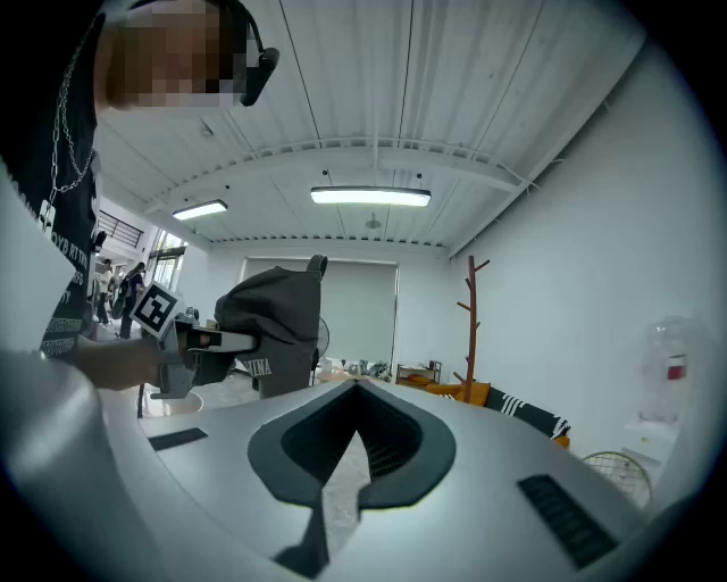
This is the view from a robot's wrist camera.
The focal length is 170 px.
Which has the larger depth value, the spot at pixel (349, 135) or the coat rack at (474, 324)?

the spot at pixel (349, 135)

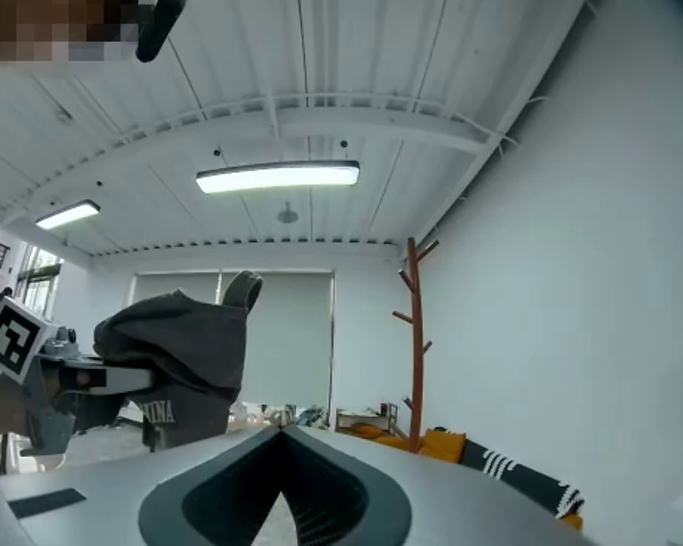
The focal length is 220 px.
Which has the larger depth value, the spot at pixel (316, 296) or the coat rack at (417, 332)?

the spot at pixel (316, 296)

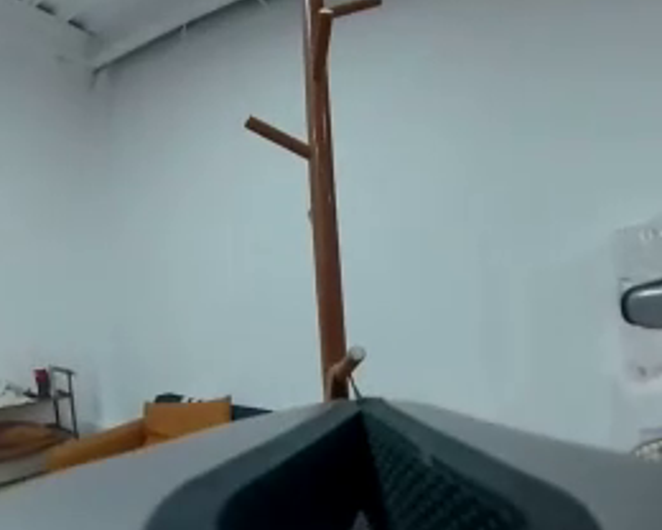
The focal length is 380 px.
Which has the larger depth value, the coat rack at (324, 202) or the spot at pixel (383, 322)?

the spot at pixel (383, 322)

